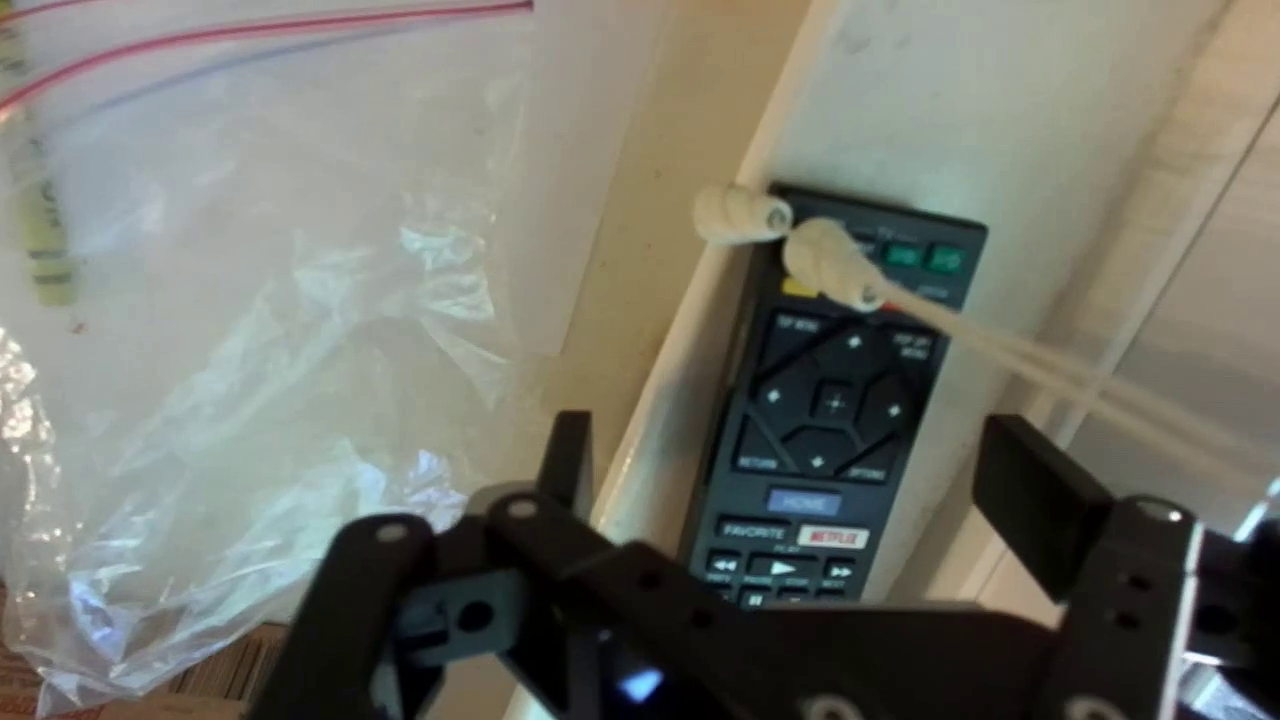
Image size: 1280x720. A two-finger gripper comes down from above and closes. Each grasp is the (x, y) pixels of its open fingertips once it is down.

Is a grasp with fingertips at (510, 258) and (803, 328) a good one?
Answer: No

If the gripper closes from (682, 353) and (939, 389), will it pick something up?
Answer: Yes

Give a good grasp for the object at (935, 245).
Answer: [[629, 440], [995, 324]]

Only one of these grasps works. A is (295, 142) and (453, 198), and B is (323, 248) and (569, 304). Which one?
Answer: B

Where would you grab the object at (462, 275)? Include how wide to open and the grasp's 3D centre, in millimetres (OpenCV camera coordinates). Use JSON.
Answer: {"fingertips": [[376, 264], [522, 294]], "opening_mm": 41, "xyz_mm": [-55, -24, 210]}

